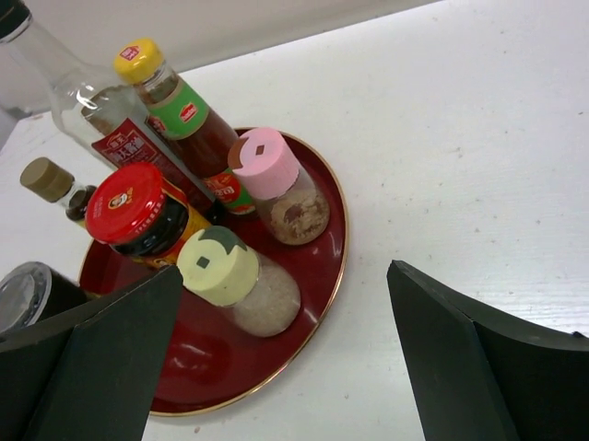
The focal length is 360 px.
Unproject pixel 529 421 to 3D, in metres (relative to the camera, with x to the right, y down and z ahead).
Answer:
(0.041, 0.035, 0.062)

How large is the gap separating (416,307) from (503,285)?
0.659ft

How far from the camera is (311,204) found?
12.47 inches

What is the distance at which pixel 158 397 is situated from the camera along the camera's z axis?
1.047ft

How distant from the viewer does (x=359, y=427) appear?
260mm

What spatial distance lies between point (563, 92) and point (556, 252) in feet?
0.545

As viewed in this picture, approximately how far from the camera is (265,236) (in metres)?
0.365

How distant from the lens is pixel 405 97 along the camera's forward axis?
398 millimetres

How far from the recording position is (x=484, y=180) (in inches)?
12.57

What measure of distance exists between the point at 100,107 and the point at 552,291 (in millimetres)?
356

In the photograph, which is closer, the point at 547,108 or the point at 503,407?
the point at 503,407

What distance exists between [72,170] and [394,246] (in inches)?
19.61

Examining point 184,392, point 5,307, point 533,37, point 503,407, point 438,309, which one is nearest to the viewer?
point 503,407

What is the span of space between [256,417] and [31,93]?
74.9 cm

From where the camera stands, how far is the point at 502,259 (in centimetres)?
28.3

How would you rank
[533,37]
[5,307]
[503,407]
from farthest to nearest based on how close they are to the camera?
1. [533,37]
2. [5,307]
3. [503,407]

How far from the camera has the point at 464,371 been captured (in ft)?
0.268

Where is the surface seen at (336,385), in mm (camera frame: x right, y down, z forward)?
(33, 128, 279)

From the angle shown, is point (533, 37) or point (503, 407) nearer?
point (503, 407)

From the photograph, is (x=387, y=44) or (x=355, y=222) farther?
(x=387, y=44)

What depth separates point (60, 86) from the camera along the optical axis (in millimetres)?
260

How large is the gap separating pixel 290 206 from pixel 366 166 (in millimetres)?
113

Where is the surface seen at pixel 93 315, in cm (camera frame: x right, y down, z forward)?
(-5.1, 2.4, 9.2)
